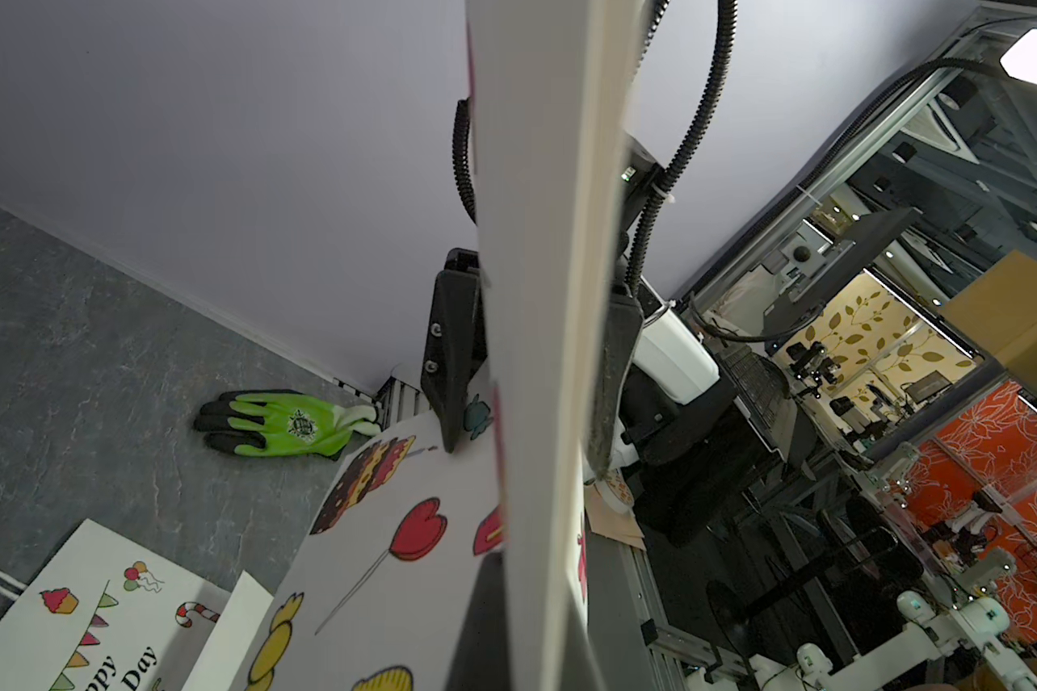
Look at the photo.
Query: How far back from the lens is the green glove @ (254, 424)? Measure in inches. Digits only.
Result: 25.5
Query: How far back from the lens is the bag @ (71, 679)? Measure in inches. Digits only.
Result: 16.0
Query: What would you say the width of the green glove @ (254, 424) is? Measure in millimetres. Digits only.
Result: 77
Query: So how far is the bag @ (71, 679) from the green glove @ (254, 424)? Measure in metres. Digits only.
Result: 0.268
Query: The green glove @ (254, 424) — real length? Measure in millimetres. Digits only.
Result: 228
